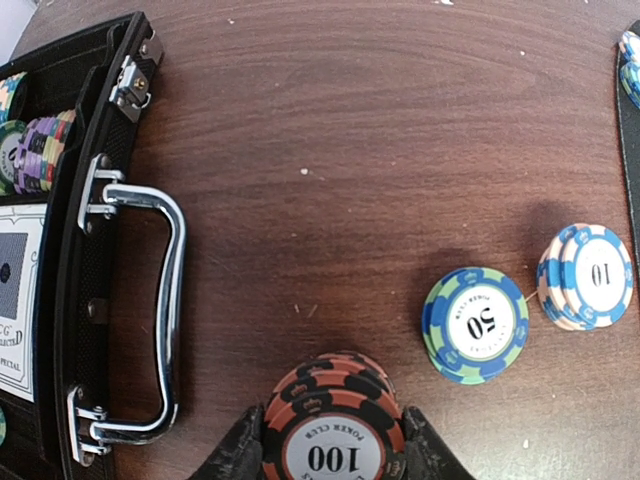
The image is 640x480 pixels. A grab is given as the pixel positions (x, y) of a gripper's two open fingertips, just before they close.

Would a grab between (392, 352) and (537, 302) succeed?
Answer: No

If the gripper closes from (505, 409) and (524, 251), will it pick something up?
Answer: No

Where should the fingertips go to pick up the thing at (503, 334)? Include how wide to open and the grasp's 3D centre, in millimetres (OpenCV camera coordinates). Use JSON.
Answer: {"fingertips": [[457, 409], [473, 244]], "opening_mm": 65, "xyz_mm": [53, 30, 120]}

